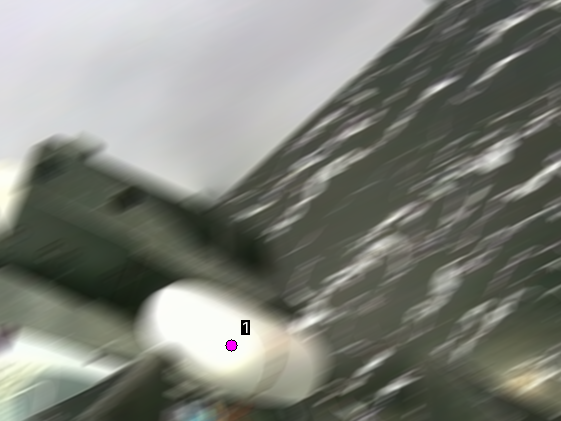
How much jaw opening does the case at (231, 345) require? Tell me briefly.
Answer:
Probably around 2.6cm.
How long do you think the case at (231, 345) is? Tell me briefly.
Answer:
It's about 5.6cm long.
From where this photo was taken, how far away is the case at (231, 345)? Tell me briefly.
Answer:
It's about 14.1cm away.
